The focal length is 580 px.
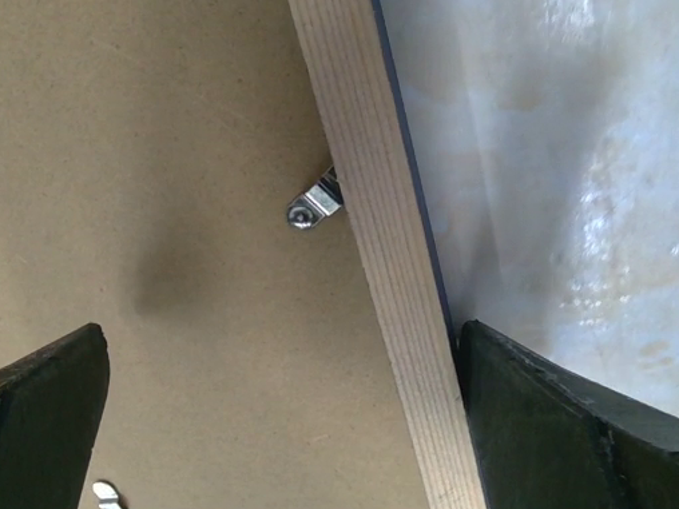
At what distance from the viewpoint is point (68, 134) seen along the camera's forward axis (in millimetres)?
146

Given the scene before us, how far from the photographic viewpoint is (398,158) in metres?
0.121

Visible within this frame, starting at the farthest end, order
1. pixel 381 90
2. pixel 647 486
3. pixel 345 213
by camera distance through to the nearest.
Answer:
1. pixel 345 213
2. pixel 381 90
3. pixel 647 486

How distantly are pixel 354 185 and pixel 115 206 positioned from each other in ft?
0.231

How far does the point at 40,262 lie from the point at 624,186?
157 mm

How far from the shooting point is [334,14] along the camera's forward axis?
0.368 ft

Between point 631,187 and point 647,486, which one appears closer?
point 647,486

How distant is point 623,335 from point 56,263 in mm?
156

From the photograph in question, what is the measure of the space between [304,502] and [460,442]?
0.234 ft

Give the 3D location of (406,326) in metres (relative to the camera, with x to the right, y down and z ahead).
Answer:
(0.015, 0.017, 0.136)

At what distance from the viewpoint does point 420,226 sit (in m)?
0.126

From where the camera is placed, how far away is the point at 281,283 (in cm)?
15.6

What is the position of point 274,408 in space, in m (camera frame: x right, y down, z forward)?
(-0.020, 0.047, 0.176)

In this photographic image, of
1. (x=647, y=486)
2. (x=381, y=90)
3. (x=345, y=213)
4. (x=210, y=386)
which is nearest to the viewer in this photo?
(x=647, y=486)

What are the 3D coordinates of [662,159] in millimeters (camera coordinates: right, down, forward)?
(69, -20, 128)

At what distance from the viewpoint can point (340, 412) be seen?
0.565 feet

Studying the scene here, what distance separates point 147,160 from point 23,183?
4.0 cm

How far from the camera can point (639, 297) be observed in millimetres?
143

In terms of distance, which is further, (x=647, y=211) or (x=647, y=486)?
(x=647, y=211)

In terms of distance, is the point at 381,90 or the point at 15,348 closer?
the point at 381,90

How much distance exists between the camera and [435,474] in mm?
152

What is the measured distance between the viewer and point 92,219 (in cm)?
15.6
